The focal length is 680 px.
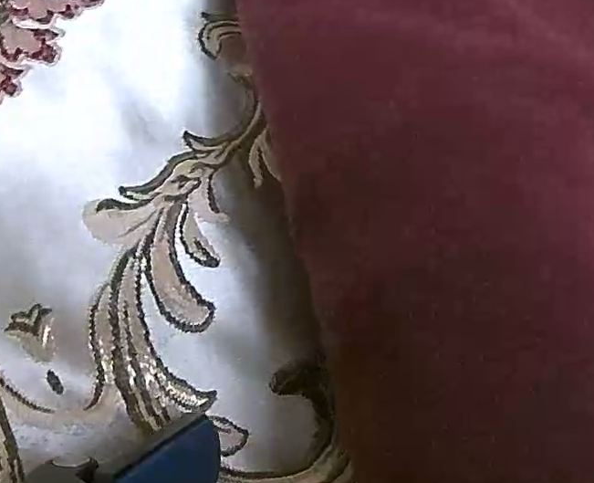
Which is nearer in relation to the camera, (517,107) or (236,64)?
(517,107)

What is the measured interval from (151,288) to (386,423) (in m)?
0.070

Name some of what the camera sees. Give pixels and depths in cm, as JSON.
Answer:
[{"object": "small maroon garment", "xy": [542, 180], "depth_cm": 14.7}]

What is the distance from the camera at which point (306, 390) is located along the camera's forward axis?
0.557 feet

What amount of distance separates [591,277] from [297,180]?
7.3cm

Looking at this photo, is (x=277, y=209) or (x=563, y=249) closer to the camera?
(x=563, y=249)

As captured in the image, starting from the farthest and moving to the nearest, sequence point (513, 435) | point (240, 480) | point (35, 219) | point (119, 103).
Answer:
1. point (119, 103)
2. point (35, 219)
3. point (240, 480)
4. point (513, 435)

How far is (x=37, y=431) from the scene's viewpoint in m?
0.148

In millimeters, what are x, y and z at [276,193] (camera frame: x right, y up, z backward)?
(-6, 14, -200)

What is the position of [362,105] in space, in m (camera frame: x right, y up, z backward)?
(0.016, 0.033, -0.165)

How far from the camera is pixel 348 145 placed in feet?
0.533

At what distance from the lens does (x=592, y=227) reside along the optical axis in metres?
0.143

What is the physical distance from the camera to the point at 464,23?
0.580 ft

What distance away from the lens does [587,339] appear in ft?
0.433

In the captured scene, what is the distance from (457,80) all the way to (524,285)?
5.6 centimetres

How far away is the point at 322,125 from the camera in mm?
168

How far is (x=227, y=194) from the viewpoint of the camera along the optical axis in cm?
19.6
